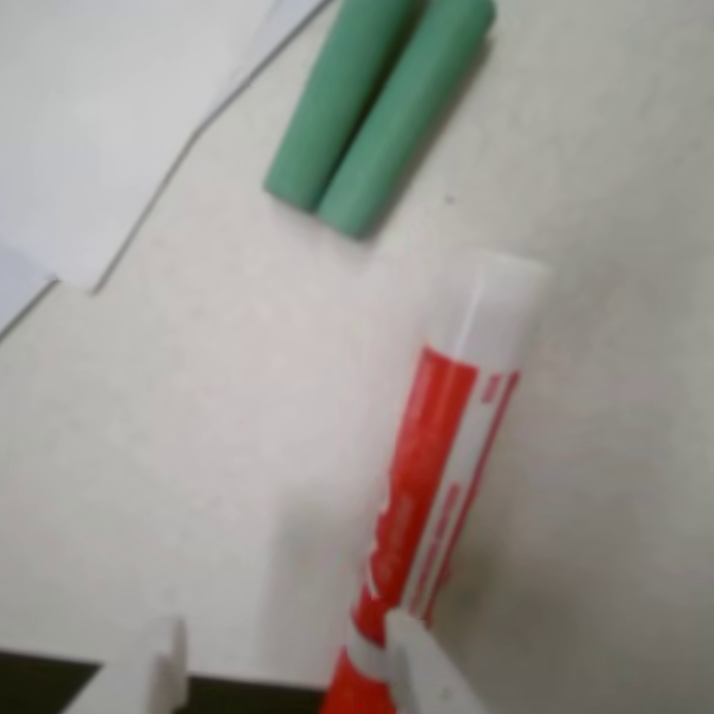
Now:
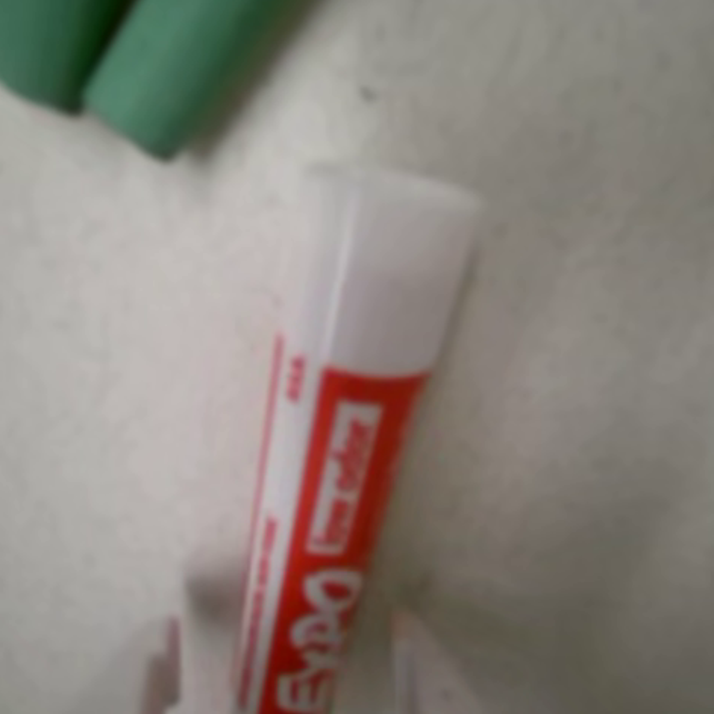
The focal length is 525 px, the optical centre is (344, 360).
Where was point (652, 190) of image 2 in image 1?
[640, 269]
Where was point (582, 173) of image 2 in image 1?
[595, 257]
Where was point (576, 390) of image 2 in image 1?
[590, 403]
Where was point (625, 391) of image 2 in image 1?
[624, 407]
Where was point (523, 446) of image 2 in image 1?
[551, 443]
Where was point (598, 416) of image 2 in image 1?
[605, 424]
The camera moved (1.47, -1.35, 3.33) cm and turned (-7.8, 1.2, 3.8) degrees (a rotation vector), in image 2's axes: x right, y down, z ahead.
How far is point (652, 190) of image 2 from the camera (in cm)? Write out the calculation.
In image 1: (640, 269)
Lens distortion: small
With the camera's turn undone = (640, 269) rotated by (7.8, -1.2, -3.8) degrees = (627, 175)
Disparity in x = 627 - 652 = -25 px
Pixels from centre = 627 - 344 = 283 px
Depth = (focal length × move right - pixels from centre × move ahead) / disparity = (525 × 1.47 - 283 × 3.33) / (-25) = (771.75 - 942.39) / (-25) = -170.64 / (-25) = 6.8 cm
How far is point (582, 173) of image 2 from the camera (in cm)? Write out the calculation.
In image 1: (595, 257)
Lens distortion: small
With the camera's turn undone = (595, 257) rotated by (7.8, -1.2, -3.8) degrees = (581, 165)
Disparity in y = 165 - 173 = -8 px, too small to triangulate
Depth by eye ≈ 6.0 cm
